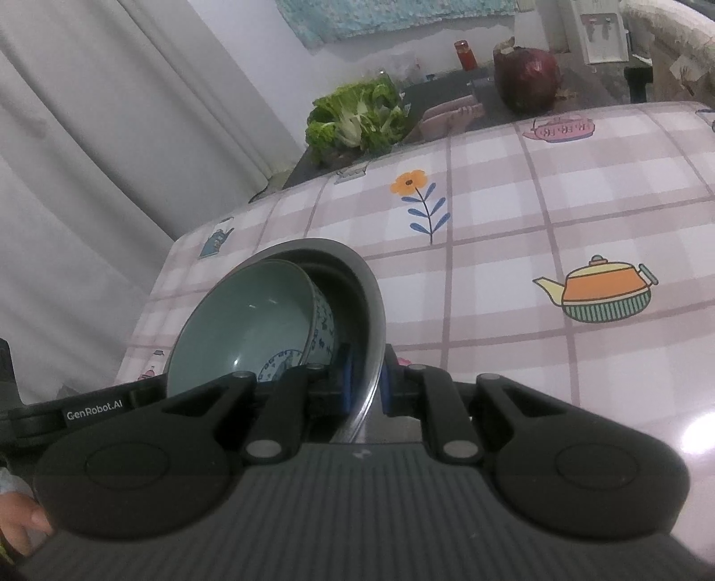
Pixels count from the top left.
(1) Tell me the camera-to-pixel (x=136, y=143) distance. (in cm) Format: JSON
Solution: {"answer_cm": 107.3}
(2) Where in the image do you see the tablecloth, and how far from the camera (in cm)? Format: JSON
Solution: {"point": [536, 215], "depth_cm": 21.4}
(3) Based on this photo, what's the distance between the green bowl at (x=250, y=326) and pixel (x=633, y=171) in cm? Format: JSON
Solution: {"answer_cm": 30.3}
